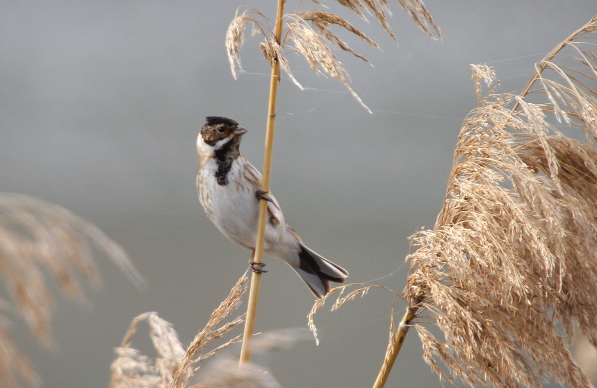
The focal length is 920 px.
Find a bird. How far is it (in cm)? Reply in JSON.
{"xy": [242, 205], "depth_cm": 60.5}
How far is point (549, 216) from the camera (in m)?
0.449
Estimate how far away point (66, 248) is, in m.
0.360
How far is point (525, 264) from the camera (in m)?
0.463
